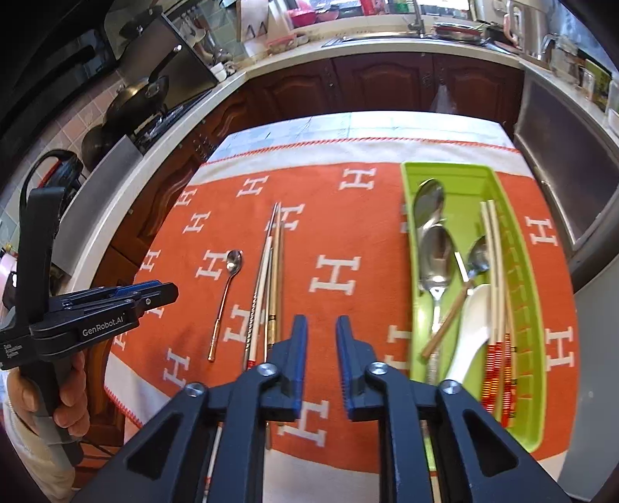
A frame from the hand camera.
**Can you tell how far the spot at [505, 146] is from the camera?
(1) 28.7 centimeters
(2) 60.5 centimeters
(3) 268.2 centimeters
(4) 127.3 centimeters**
1

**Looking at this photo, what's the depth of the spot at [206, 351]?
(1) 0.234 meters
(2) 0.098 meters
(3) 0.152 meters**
1

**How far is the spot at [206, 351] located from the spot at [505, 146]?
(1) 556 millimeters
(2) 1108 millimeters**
1

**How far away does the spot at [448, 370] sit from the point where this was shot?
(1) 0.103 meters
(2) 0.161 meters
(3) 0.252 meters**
2

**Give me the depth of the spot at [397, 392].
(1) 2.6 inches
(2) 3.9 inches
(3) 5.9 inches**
1

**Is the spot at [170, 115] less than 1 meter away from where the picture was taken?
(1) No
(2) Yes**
2

